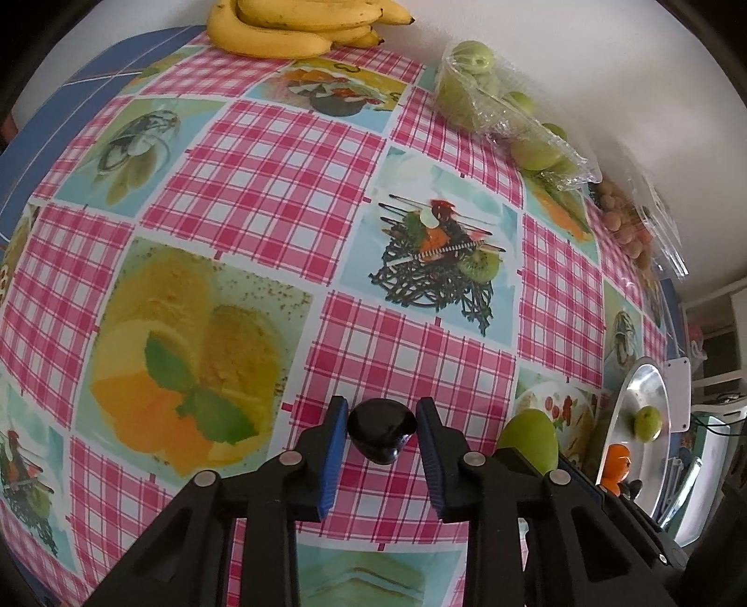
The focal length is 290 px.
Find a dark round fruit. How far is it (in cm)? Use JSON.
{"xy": [379, 427], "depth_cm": 11.6}
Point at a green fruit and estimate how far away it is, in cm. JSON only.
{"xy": [530, 431], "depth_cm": 12.7}
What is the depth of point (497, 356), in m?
0.168
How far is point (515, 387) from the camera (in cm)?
16.8
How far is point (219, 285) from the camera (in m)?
0.127
